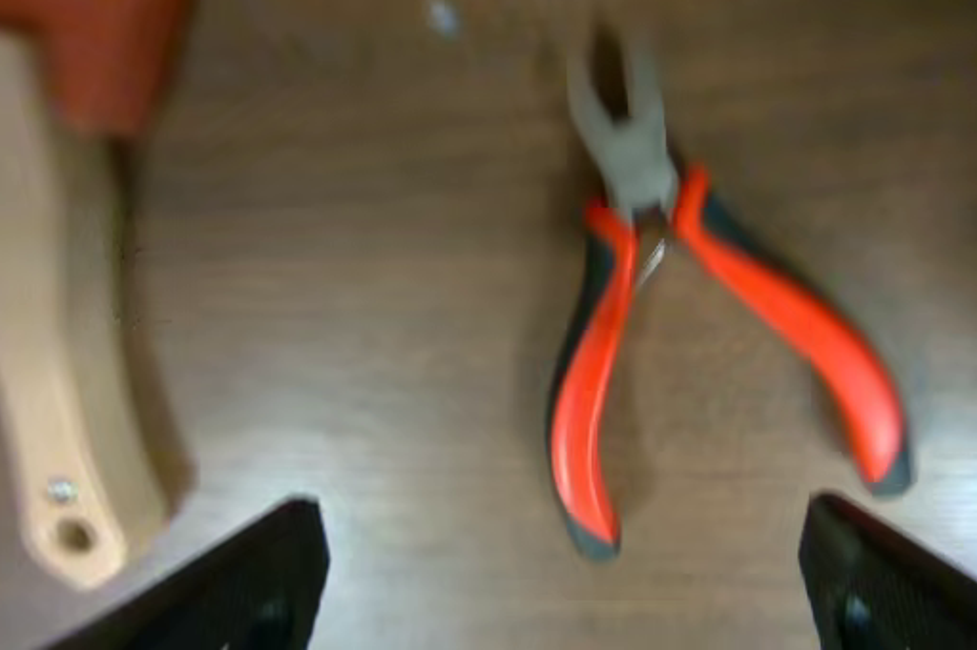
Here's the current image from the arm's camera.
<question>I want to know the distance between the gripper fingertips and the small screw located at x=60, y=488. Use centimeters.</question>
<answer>The distance from the fingertips to the small screw located at x=60, y=488 is 12.9 cm.</answer>
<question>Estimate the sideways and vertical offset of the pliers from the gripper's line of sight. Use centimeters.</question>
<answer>To aim the arm at the pliers, jog it 1.7 cm to the right and 4.1 cm up.</answer>
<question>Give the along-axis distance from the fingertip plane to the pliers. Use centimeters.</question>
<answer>The forward offset of the pliers from the gripper's fingertips along the tool axis is 4.5 cm.</answer>
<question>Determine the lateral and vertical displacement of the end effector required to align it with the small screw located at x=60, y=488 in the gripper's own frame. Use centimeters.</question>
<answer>The alignment correction needed for the small screw located at x=60, y=488 in the gripper frame is 11.9 cm to the left and 3.0 cm down.</answer>
